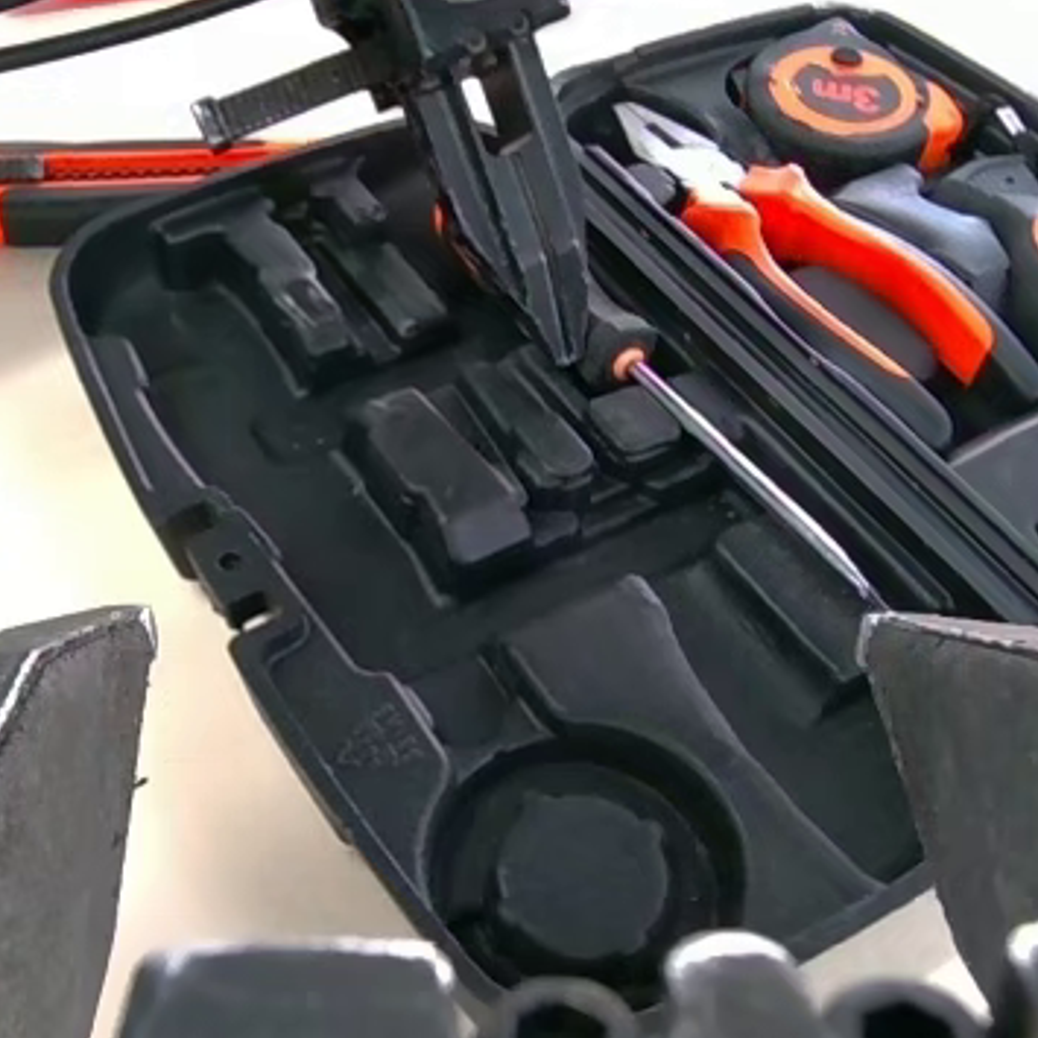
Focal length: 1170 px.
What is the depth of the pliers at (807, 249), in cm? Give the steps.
Physical size ≈ 13.5 cm
Edges: (618, 117), (1030, 405)
Apparent size = √((1030 - 618)² + (405 - 117)²) = 503 px
Depth = focal length × physical size / apparent size = 1170 × 13.5 / 503 = 31.4 cm
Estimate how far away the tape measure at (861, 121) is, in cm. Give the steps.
Physical size ≈ 6.1 cm
Edges: (762, 52), (932, 171)
Apparent size = √((932 - 762)² + (171 - 52)²) = 208 px
Depth = focal length × physical size / apparent size = 1170 × 6.1 / 208 = 34.3 cm
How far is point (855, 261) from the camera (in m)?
0.30
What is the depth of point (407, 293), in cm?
29.5
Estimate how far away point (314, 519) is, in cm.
26.3
